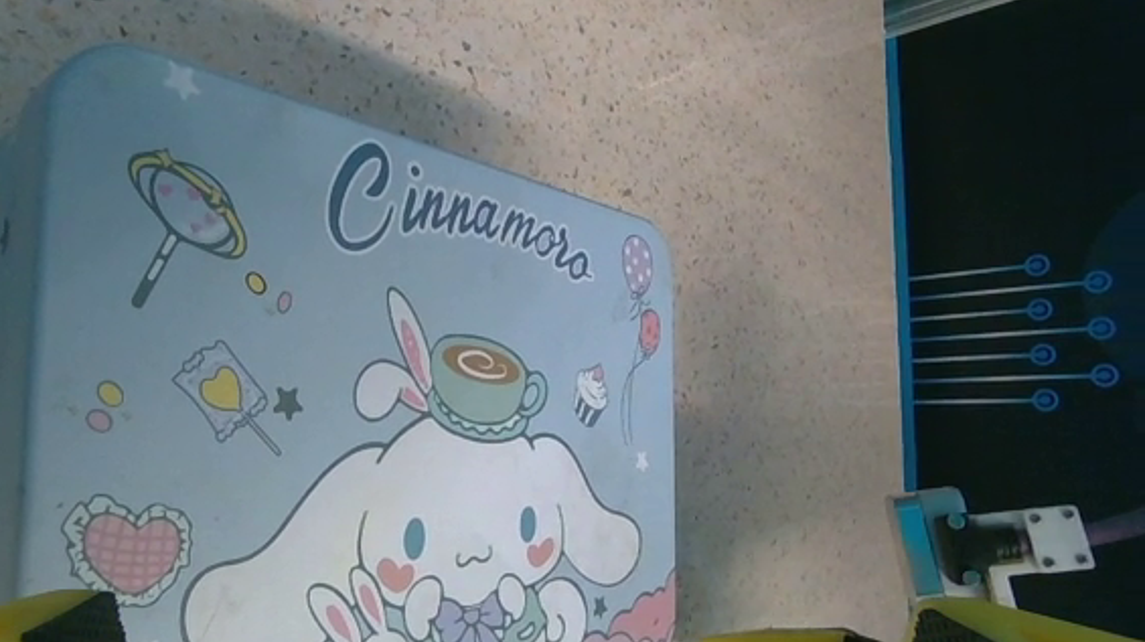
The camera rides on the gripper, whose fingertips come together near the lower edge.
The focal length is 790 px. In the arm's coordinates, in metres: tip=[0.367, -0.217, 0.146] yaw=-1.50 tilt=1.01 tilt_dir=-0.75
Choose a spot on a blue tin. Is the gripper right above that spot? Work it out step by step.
Blue tin: pixel (315, 408)
Going straight down, the gripper lands at: (244, 581)
Error right in the image ≈ 0.011 m
Error up in the image ≈ 0.029 m
Image right, in the arm's axes = (cos(yaw), sin(yaw)) = (cos(-1.50), sin(-1.50)) = (0.071, -0.997)
Image up, in the arm's axes = (-sin(yaw), cos(yaw)) = (0.997, 0.071)
Move = error right · image right + error up · image up = 0.011 · (0.071, -0.997) + 0.029 · (0.997, 0.071) = (0.030, -0.009) m
New position = tip + move = (0.367, -0.217) + (0.030, -0.009) = (0.397, -0.226) m
Distance to move = √(0.030² + (-0.009)²) = 0.031 m
Lined up (within 0.02 m)? 0.031 ≥ 0.02, so no
